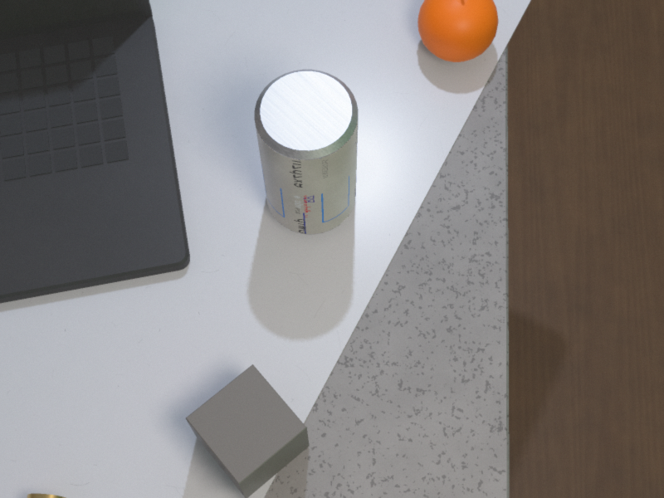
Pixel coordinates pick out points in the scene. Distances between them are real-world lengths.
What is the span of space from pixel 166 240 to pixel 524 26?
1.001 metres

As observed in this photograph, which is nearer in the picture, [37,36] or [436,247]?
[436,247]

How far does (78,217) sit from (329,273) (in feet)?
0.610

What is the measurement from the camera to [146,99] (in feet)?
2.514

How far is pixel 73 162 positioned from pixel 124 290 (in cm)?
10.6

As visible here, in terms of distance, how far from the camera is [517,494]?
1.280m

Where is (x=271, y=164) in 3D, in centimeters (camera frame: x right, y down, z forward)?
(-3.9, -5.4, 65.0)

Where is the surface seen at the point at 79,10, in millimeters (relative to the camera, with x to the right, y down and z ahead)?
(-195, -184, 778)

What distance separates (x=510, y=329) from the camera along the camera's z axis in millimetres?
1367

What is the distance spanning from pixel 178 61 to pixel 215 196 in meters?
0.124

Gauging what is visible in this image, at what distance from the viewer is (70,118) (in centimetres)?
75.9

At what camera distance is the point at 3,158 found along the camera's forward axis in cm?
74.6

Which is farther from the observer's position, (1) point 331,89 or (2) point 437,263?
(2) point 437,263

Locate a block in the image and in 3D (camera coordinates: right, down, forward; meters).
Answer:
(249, 431), at (-0.051, 0.113, 0.622)

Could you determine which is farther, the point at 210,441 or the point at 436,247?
the point at 436,247

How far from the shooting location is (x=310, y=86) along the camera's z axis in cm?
64.1

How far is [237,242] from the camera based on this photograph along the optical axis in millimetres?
731

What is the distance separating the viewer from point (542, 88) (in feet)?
4.983
